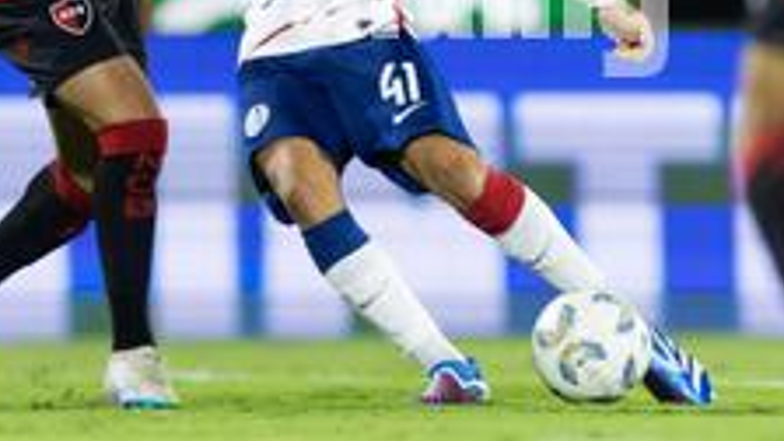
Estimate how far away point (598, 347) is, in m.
9.32
